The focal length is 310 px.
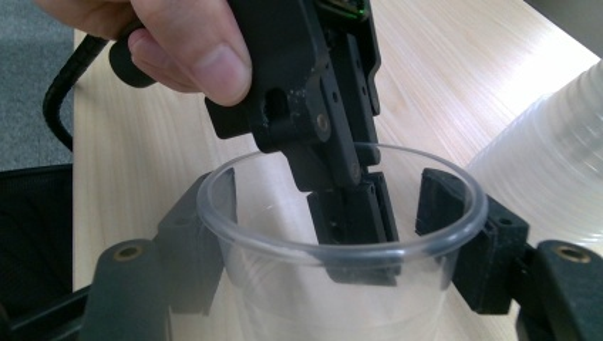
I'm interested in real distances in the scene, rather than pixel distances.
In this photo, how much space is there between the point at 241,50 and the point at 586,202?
0.508ft

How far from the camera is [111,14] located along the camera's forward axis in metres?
0.107

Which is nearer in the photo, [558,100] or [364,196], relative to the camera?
[364,196]

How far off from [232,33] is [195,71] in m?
0.014

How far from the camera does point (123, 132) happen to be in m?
0.210

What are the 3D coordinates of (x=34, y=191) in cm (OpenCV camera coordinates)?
(-27.7, 2.1, 31.9)

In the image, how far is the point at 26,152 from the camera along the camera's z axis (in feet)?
3.152

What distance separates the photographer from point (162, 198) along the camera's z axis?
0.188 m

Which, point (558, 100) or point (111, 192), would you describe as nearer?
point (558, 100)

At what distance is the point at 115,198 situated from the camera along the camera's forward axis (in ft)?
0.602

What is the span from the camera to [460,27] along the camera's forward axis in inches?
15.17

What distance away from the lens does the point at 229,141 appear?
22.2 cm

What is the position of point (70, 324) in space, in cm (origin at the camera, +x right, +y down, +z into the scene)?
(-4.7, 3.2, 6.3)

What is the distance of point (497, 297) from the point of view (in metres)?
0.075

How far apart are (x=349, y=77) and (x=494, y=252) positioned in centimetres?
7.6

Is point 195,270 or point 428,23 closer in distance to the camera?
point 195,270

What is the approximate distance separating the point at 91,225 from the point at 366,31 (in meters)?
0.174

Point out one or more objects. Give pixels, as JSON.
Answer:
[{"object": "single clear plastic cup", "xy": [342, 283]}]
